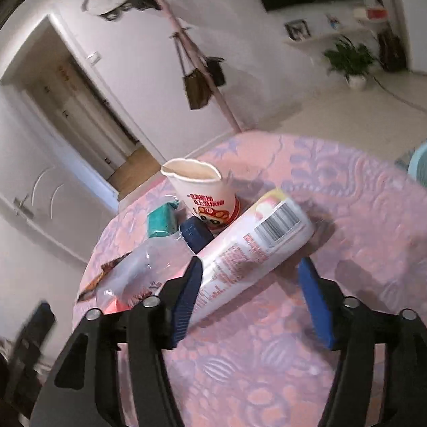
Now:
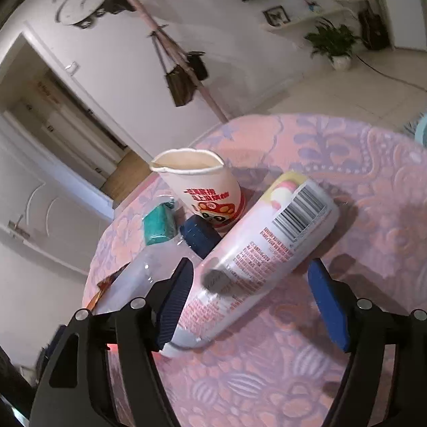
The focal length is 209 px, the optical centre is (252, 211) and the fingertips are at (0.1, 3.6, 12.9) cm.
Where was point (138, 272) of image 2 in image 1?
[139, 260]
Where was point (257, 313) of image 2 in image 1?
[236, 306]
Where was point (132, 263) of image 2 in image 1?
[134, 252]
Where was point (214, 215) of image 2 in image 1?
[210, 218]
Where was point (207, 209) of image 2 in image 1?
[205, 212]
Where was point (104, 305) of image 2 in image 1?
[104, 286]
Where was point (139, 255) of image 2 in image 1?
[141, 245]
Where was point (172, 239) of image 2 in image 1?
[173, 234]
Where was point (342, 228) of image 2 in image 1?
[318, 242]
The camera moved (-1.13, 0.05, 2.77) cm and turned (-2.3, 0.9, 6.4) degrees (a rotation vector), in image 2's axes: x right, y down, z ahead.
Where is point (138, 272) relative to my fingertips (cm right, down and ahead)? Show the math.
Same point in image 1: (139, 260)
Lens distortion: too large to triangulate
Depth by eye ≈ 14.6 cm
Right of the camera ≈ -9.2 cm
Down from the camera ≈ 4.9 cm
Offset = (right, down, depth) − fingertips = (-9.2, 4.9, 14.6) − (0.1, 3.6, 12.9) = (-9.3, 1.3, 1.7) cm
Between the fingers? no
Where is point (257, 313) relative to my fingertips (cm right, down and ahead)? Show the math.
Same point in image 1: (236, 306)
Lens distortion: noticeable, but triangulation still works here
With the camera's turn undone = (236, 306) rotated by (2.3, -0.9, -6.4) degrees = (243, 297)
Shift in y = 297 − 313 = -16 px
Pixels from centre = 297 − 211 = 86 px
Depth = (focal length × move down − pixels from centre × move ahead) / shift = (209 × 0.05 − 86 × 2.77) / (-16) = (10.45 − 238.22) / (-16) = -227.77 / (-16) = 14.2 cm
Right of the camera ≈ 0.3 cm
Down from the camera ≈ 7.6 cm
Offset = (right, down, depth) − fingertips = (0.3, 7.6, 14.2) − (0.1, 3.6, 12.9) = (0.2, 4.0, 1.3) cm
Between the fingers? no
